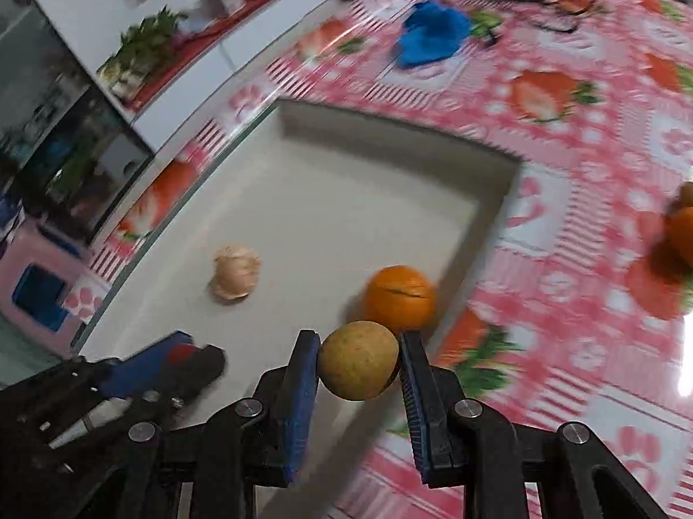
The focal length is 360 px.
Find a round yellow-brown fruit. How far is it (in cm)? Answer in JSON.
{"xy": [359, 361], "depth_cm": 10.3}
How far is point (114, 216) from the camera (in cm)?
127.2
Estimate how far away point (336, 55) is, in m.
0.353
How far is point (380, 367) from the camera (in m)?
0.104
